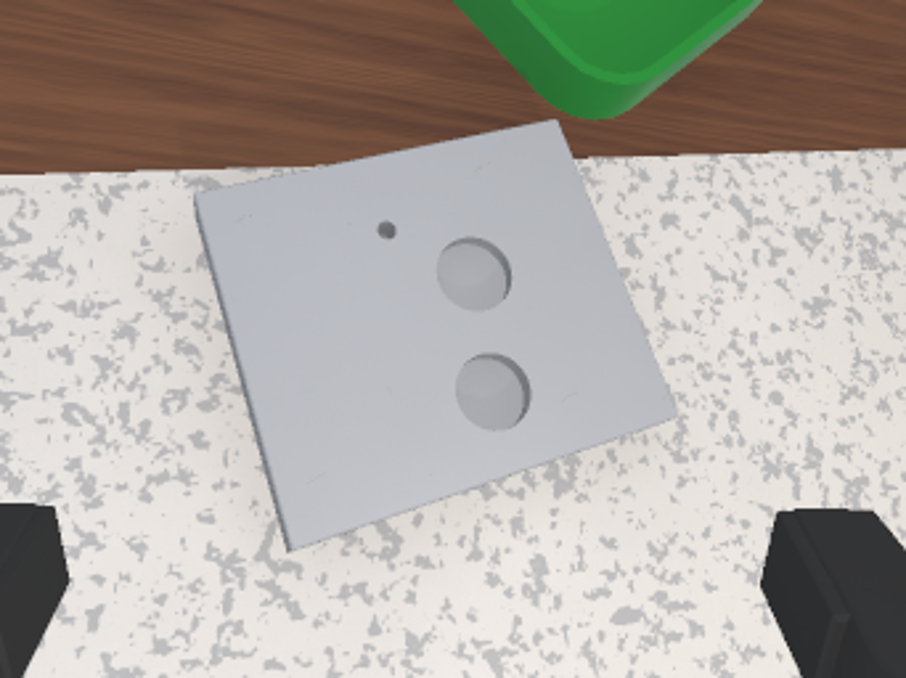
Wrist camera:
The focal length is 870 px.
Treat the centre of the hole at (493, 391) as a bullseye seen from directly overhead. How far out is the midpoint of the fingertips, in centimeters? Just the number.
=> 6.0
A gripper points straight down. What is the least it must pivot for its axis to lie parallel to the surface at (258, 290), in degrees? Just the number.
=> 90
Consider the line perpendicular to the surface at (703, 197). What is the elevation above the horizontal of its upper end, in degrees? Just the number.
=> 90
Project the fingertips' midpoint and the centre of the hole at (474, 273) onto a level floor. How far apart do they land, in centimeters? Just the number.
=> 8.3
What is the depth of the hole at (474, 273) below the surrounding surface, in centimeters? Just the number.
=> 0.5
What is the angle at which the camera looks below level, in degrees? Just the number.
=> 69
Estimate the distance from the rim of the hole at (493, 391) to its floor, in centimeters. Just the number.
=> 0.6
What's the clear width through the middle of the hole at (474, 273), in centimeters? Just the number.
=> 2.1
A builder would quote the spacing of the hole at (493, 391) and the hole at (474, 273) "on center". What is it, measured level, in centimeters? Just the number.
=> 3.2
